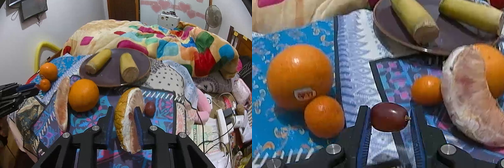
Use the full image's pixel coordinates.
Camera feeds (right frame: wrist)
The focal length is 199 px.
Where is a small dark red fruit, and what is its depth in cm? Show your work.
Position in the image: (390, 117)
Edges: (390, 102), (390, 132)
Size in pixels = 132 - 102 = 30 px
Physical size ≈ 1.8 cm
Distance = focal length · physical size / size in pixels = 199 · 1.8 / 30 = 11.9 cm
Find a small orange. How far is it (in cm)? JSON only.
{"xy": [324, 121], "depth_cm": 15.0}
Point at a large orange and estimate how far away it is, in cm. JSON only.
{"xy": [496, 68], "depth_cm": 17.2}
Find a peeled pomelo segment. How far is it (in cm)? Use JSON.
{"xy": [475, 101], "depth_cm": 15.8}
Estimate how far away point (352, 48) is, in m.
0.252
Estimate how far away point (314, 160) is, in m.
0.066
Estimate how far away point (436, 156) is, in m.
0.074
